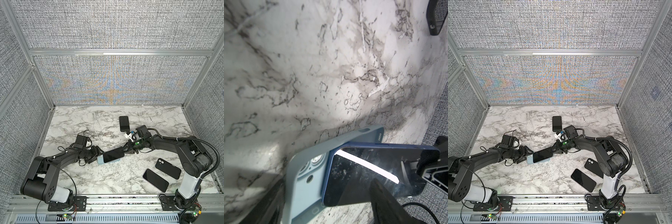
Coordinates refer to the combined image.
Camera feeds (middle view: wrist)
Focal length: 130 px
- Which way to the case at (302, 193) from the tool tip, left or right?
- Left.
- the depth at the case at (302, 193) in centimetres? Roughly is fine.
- Approx. 10 centimetres.
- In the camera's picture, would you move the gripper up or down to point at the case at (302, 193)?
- Down.
